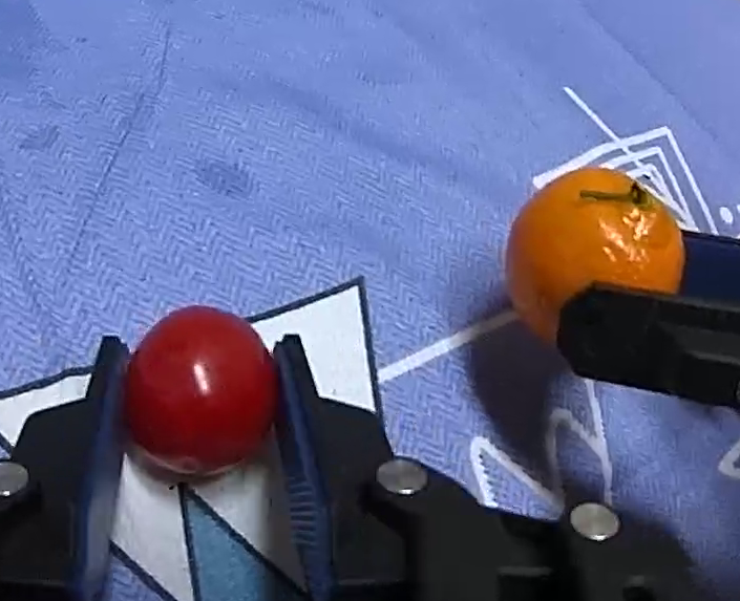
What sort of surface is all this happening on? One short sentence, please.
It's a blue cloth printed with white line drawings and shapes.
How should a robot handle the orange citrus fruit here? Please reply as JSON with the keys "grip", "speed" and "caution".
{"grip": "gentle but secure, around the sides", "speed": "slow", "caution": "avoid squeezing hard enough to bruise or split the peel, and don't let it roll away"}
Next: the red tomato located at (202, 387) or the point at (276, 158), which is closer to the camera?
The red tomato located at (202, 387)
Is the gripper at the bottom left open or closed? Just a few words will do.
Partly open, around a red object
